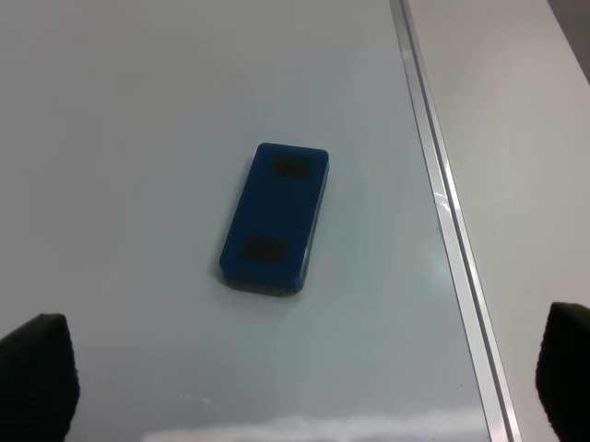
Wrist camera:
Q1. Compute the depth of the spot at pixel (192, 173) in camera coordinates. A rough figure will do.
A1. The camera is separated from the spot at pixel (192, 173) by 47cm.

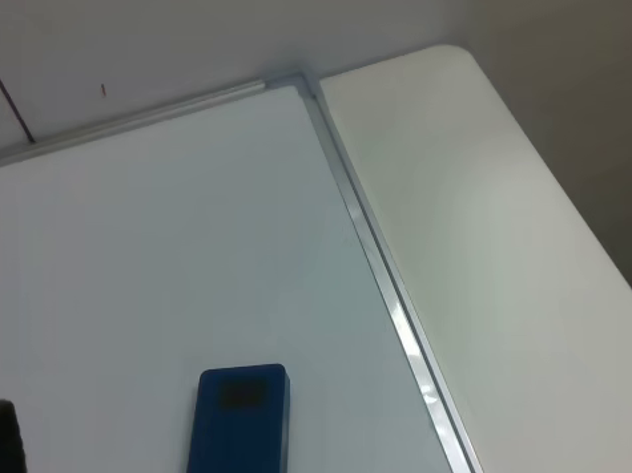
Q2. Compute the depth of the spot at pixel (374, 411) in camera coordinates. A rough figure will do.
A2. The camera is separated from the spot at pixel (374, 411) by 51cm.

